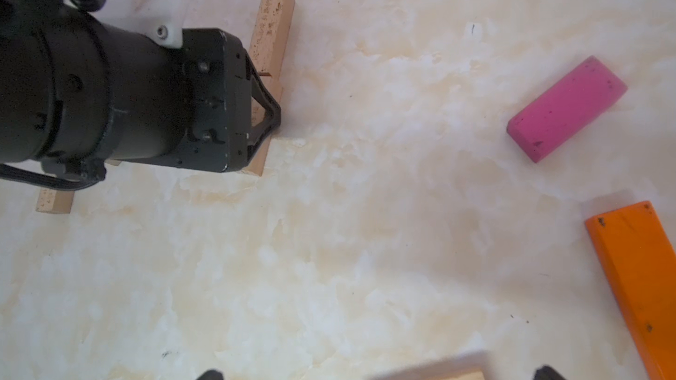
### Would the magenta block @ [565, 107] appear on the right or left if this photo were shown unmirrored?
Right

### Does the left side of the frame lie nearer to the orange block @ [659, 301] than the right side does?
No

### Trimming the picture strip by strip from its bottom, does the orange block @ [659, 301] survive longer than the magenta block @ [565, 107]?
No

